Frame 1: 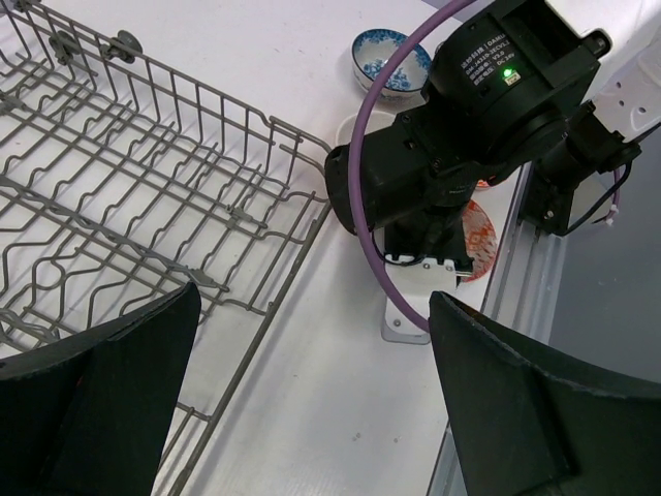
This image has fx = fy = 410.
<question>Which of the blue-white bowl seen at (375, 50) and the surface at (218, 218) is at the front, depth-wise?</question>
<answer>Closer: the surface at (218, 218)</answer>
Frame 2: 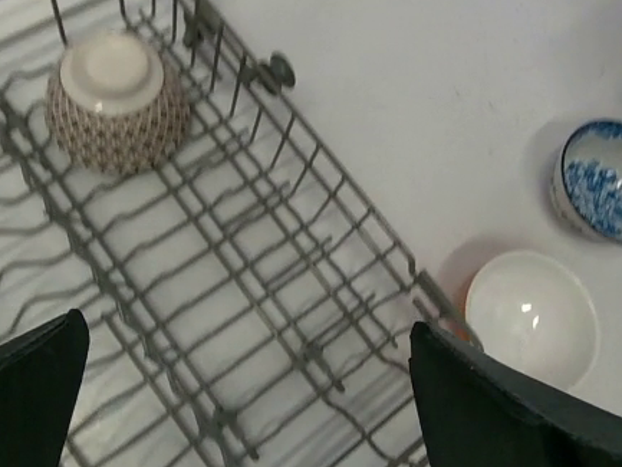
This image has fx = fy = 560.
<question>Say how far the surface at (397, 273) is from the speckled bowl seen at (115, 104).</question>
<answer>Roughly 10.5 inches in a straight line.</answer>
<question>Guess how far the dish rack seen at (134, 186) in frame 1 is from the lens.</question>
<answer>I'd estimate 17.5 inches.</answer>
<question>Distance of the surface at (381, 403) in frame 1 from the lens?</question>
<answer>About 16.2 inches.</answer>
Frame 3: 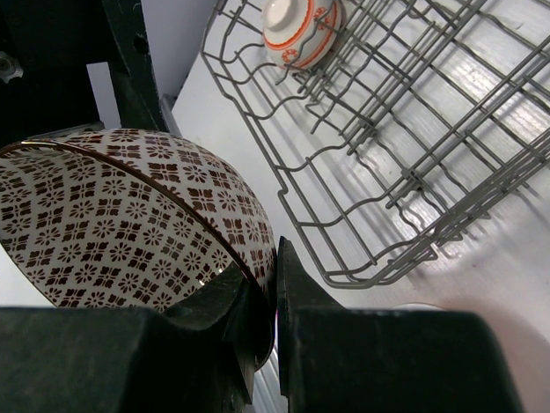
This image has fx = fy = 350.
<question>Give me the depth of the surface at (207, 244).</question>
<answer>The depth is 6.7 inches.</answer>
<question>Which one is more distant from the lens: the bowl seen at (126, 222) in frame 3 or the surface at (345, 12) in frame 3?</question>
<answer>Looks like the surface at (345, 12) in frame 3.</answer>
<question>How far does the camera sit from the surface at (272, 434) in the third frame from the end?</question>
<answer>Approximately 14.8 inches.</answer>
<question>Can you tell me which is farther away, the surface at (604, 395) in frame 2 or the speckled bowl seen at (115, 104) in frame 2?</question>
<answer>The surface at (604, 395) in frame 2 is further away.</answer>
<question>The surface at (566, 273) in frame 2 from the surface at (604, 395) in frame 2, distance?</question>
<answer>Around 5.0 inches, point to point.</answer>
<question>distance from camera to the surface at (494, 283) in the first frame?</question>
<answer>Its depth is about 19.8 inches.</answer>
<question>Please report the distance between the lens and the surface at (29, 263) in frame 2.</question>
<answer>I'd estimate 16.2 inches.</answer>
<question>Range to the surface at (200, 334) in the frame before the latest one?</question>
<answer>Somewhere near 16.9 inches.</answer>
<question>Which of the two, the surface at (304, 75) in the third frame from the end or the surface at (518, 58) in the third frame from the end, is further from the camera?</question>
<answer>I think the surface at (304, 75) in the third frame from the end.</answer>
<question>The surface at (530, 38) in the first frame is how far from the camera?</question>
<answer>Roughly 8.4 inches from the viewpoint.</answer>
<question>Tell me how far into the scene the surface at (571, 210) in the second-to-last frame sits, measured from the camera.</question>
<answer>Estimated at 19.8 inches.</answer>
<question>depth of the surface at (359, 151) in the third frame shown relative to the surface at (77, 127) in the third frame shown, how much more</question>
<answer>About 7.7 inches further away.</answer>
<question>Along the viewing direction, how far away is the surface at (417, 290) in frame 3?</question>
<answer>Around 13.4 inches.</answer>
